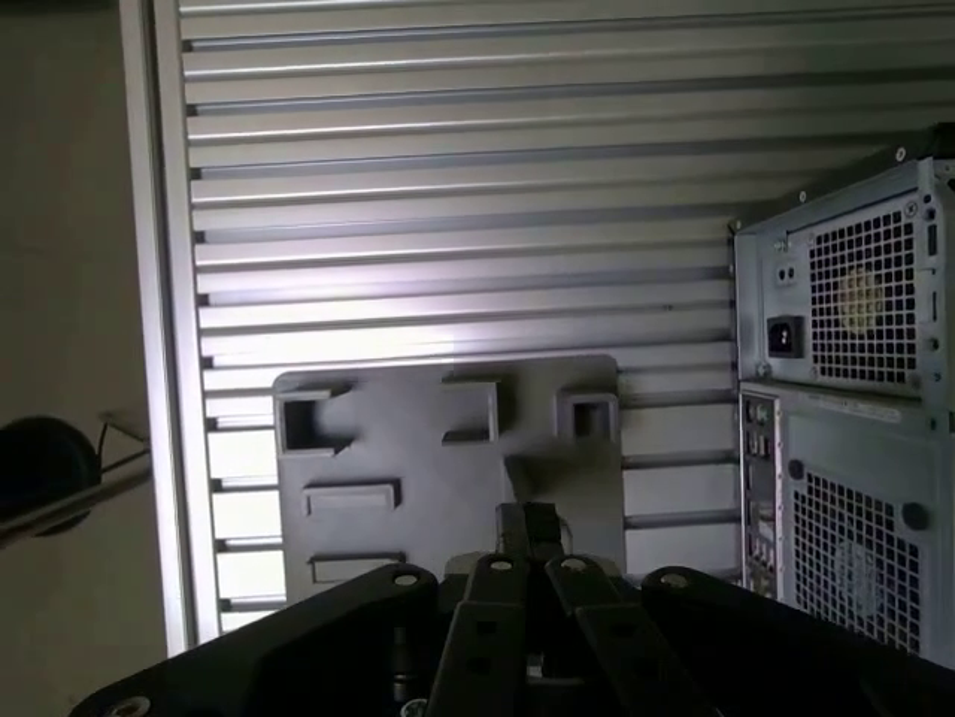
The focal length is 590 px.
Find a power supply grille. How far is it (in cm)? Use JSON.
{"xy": [863, 260], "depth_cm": 26.7}
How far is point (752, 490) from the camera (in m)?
0.355
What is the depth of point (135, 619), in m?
1.163
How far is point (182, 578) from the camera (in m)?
0.379
